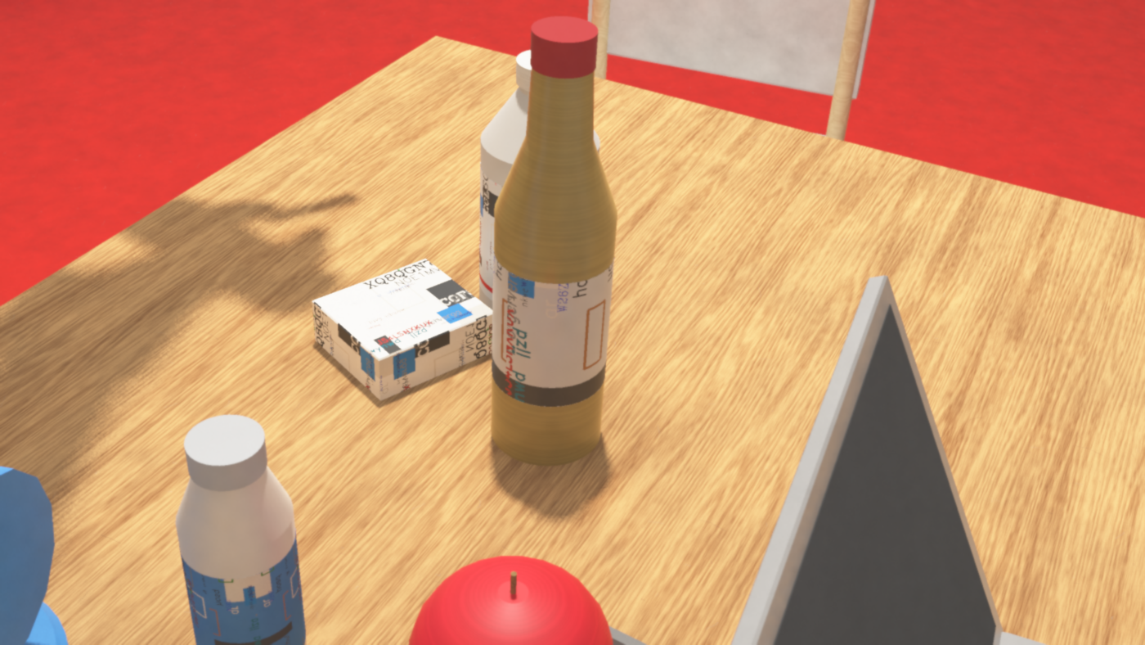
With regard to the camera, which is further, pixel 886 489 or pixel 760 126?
pixel 760 126

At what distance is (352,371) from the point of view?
74.2 centimetres

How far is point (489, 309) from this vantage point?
2.471 feet

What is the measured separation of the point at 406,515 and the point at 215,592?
15.0 cm

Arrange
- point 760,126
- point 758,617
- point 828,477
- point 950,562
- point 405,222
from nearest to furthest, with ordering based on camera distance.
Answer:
1. point 758,617
2. point 828,477
3. point 950,562
4. point 405,222
5. point 760,126

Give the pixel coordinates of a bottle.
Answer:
(554, 261)

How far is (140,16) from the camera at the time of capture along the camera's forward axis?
338.2 centimetres

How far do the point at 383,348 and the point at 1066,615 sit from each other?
37.4 cm

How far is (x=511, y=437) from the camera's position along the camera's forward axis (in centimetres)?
68.5

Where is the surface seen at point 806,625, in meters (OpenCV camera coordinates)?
(0.071, 0.091, 0.393)

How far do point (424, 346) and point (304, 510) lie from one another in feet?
0.399

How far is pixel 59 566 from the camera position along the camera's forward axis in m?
0.614

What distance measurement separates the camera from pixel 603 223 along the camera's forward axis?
617 millimetres

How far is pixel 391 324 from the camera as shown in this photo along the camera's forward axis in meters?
0.736

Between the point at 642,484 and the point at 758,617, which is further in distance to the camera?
the point at 642,484

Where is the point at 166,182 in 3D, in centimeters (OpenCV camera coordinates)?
(-83.6, -28.7, 268.5)

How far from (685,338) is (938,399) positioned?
0.497 feet

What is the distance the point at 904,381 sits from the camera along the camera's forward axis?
51.8 centimetres
